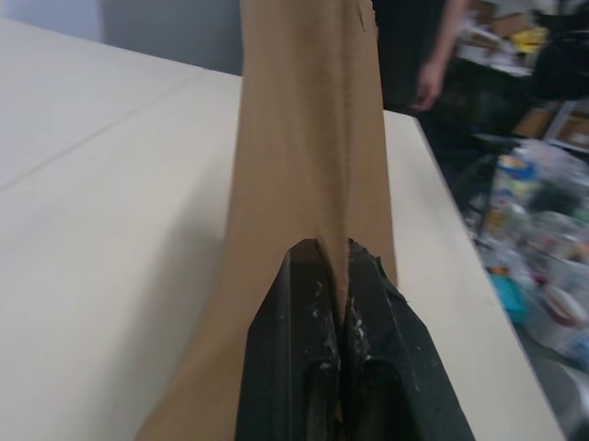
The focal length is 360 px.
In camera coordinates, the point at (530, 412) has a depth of 8.4 inches.
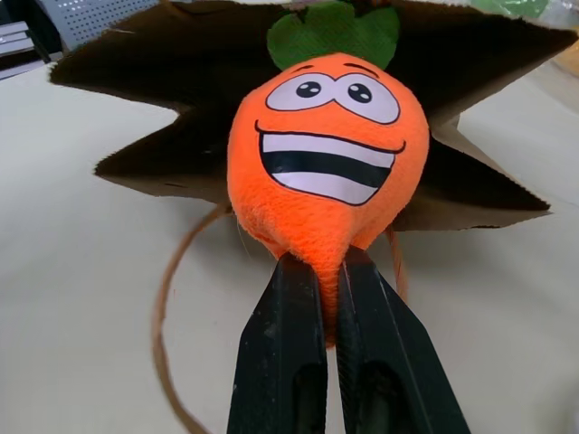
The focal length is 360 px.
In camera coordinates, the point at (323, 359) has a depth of 2.4 inches.
